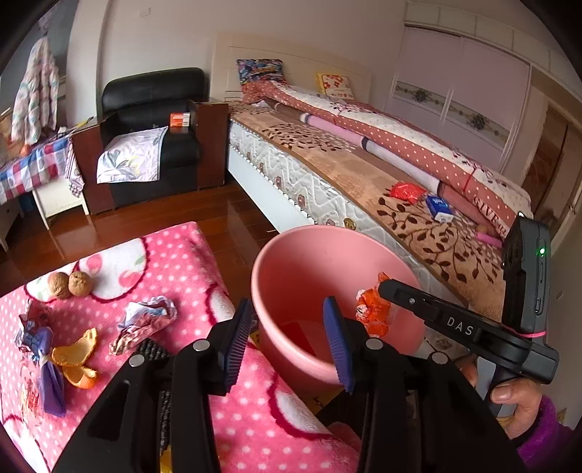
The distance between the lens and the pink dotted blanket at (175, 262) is 264 mm.
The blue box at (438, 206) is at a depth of 450 mm.
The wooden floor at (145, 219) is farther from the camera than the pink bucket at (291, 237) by 725 mm.
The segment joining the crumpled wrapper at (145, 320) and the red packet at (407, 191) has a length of 571 mm.
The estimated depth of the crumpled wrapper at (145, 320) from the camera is 181 mm.
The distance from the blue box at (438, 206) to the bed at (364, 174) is 225 mm.
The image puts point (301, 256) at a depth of 328 mm.
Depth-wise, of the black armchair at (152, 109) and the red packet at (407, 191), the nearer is the red packet.
